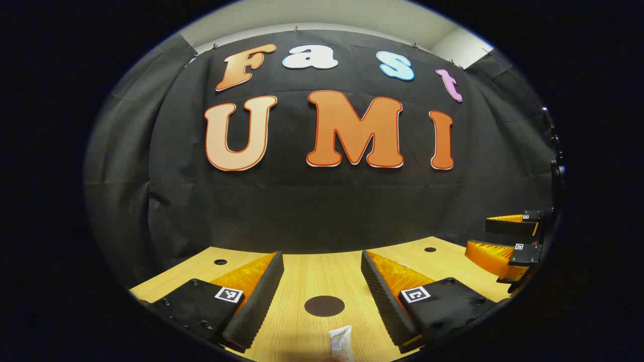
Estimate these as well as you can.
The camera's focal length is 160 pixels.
distance from the spot at x=438, y=123 to the bench at x=302, y=274 is roughly 83.9 centimetres
From the camera's viewpoint, the closer of the spot at x=332, y=82 and the bench at x=302, y=274 is the bench at x=302, y=274.
The distance separating the spot at x=323, y=123 and the spot at x=304, y=299 is roughly 56.5 centimetres.
Between the spot at x=304, y=299 and the spot at x=341, y=249, the one that comes first in depth is the spot at x=304, y=299.
Along the camera's viewing axis, the spot at x=438, y=123 is 52.9 centimetres out.
